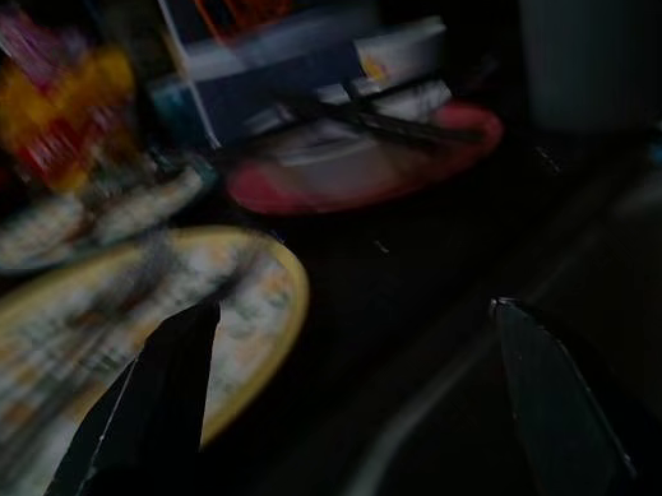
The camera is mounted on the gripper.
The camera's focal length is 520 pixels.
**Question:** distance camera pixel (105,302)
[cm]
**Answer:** 29.6cm

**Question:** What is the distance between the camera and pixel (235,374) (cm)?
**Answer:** 21.0cm

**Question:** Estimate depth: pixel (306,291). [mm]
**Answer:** 255mm

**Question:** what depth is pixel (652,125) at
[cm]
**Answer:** 36.0cm

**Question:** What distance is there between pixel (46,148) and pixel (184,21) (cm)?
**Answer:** 19.4cm

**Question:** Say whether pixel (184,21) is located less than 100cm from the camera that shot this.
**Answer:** yes

